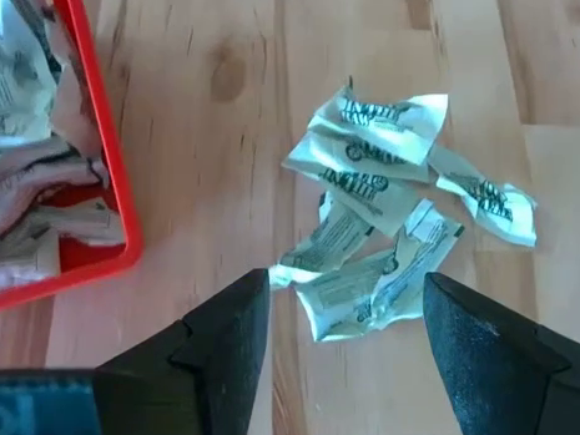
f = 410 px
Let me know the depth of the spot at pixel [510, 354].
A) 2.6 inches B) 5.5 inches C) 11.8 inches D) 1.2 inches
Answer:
A
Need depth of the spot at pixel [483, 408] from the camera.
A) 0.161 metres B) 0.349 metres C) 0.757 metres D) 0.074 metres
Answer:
D
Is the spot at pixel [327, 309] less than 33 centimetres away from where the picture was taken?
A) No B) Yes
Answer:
B
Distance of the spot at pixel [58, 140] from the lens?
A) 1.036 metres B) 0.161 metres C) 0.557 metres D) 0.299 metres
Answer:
B
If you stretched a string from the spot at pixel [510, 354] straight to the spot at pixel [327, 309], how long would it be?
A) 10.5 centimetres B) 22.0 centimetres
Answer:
A
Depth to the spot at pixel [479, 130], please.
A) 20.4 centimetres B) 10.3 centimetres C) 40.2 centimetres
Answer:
A
